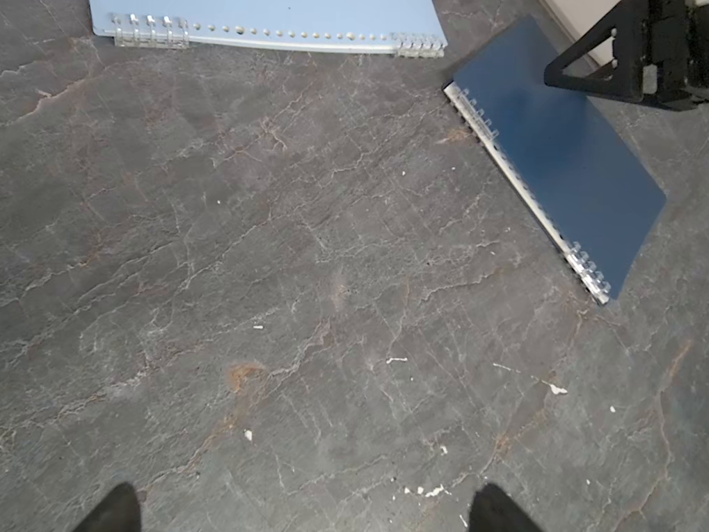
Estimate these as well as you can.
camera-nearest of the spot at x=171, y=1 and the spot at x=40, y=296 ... the spot at x=40, y=296
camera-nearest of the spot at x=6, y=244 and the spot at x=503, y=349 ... the spot at x=6, y=244
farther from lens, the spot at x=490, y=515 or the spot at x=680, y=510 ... the spot at x=680, y=510
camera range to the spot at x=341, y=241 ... 0.299m
